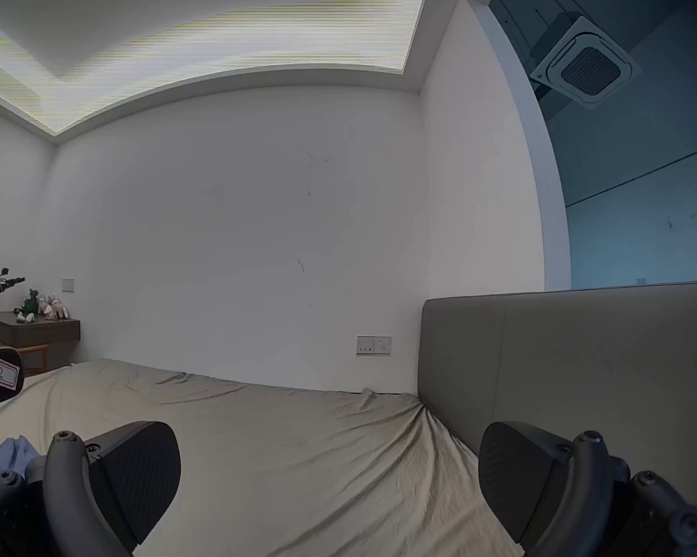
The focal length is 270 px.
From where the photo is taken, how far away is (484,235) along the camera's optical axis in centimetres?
88.7

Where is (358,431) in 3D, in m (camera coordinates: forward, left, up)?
(0.869, -0.042, -0.552)

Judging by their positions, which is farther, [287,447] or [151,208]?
[151,208]

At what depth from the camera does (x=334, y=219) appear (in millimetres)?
1418

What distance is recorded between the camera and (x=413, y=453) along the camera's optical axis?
0.712 m

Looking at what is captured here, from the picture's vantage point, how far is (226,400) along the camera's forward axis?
3.358ft

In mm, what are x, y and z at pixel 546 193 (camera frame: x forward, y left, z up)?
(594, -545, 241)

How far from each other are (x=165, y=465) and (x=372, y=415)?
110.8cm

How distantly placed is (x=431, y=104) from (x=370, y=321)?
1.314 m

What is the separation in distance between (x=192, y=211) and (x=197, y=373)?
37.17 inches

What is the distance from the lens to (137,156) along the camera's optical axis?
138.8cm

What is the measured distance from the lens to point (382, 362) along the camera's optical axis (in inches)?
53.67

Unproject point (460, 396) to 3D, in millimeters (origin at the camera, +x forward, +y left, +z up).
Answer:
(808, -389, -391)

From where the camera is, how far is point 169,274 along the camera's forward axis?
1.332 meters

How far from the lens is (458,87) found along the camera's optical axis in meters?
0.984

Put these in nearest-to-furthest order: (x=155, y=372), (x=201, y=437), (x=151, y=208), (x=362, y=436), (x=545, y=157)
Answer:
(x=545, y=157) → (x=201, y=437) → (x=362, y=436) → (x=155, y=372) → (x=151, y=208)

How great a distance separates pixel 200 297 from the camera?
133.3 cm

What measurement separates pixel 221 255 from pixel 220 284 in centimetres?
16.2

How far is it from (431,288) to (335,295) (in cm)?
51.4

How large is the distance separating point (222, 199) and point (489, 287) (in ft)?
4.608

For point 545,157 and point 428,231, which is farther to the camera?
point 428,231

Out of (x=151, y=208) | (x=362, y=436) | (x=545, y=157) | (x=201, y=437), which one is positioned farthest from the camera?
(x=151, y=208)

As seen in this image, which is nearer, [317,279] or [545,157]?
[545,157]
